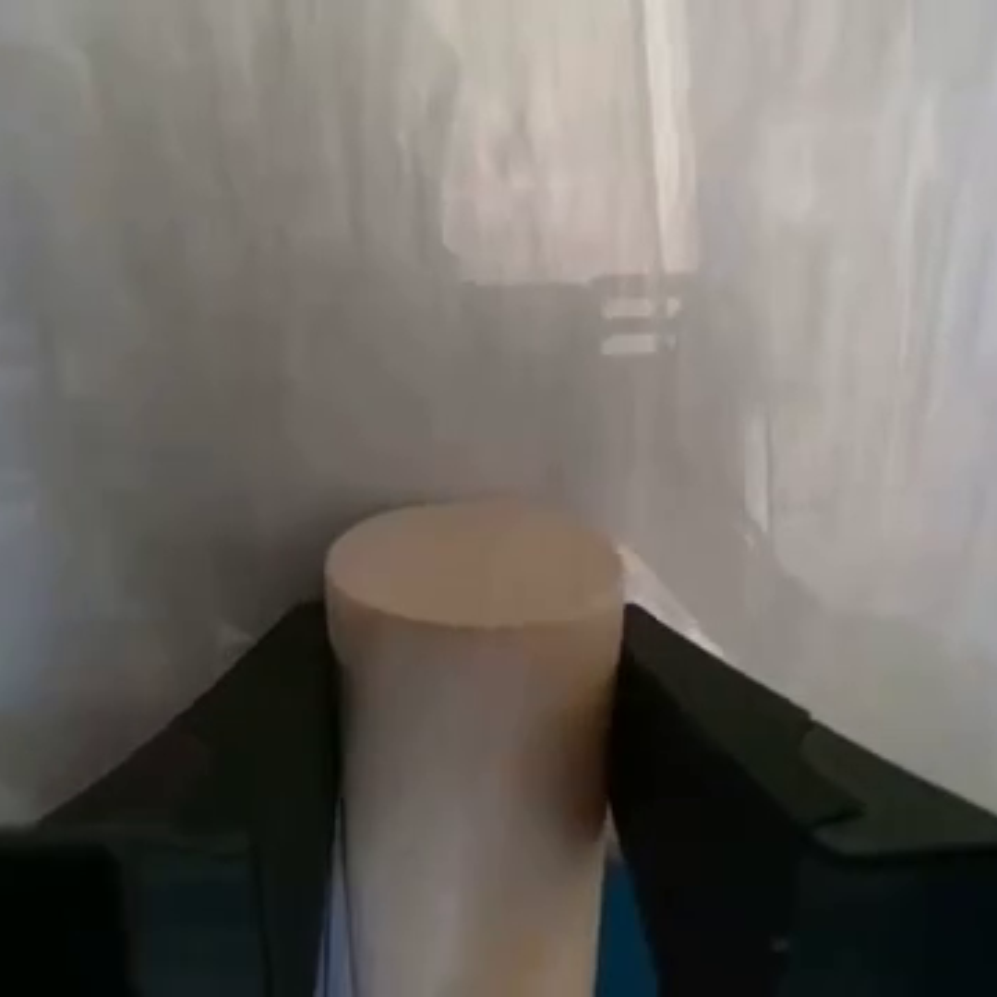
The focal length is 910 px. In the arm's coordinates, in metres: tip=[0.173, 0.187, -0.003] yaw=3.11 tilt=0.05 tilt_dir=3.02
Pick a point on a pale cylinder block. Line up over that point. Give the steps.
Pale cylinder block: pixel (474, 721)
Where the gripper would land: (476, 650)
Error right in the picture ≈ -0.004 m
Error up in the picture ≈ 0.009 m (measured in the arm's xy plane; from this camera angle, the point appears below the landing spot)
Picture right, in the arm's axes = (cos(yaw), sin(yaw)) = (cos(3.11), sin(3.11)) = (-1.000, 0.032)
Picture up, in the arm's axes = (-sin(yaw), cos(yaw)) = (-0.032, -1.000)
Move = error right × picture right + error up × picture up = -0.004 × (-1.000, 0.032) + 0.009 × (-0.032, -1.000) = (0.004, -0.009) m
Goal = tip + move = (0.173, 0.187) + (0.004, -0.009) = (0.177, 0.178) m
Length of the move = √(0.004² + (-0.009)²) = 0.010 m
Lined up already (within 0.02 m)? 0.010 < 0.02, so yes
